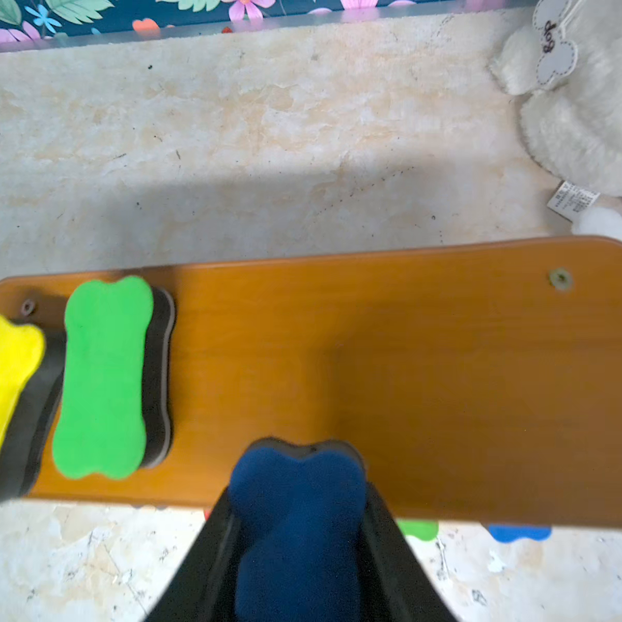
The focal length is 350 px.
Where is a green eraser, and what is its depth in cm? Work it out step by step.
Position in the image: (112, 437)
Edge pixels: (63, 376), (166, 378)
Apparent size = √((166 - 63)² + (378 - 376)²) = 103 px
Real size ≈ 4.0 cm
Distance = focal length · real size / apparent size = 350 · 4.0 / 103 = 13.6 cm
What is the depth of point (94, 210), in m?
0.350
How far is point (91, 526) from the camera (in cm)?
29.0
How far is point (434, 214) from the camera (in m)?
0.291
